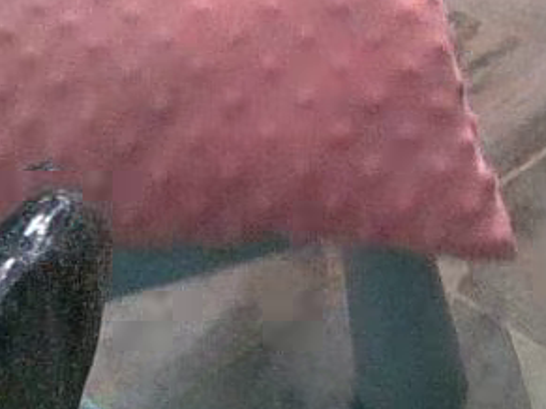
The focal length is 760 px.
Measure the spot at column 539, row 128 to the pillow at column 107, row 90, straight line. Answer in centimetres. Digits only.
55.9

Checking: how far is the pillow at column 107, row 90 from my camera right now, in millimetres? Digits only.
308

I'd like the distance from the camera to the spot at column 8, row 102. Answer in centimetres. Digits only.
31.3

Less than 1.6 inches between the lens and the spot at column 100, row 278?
no

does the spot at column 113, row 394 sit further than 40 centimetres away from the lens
yes

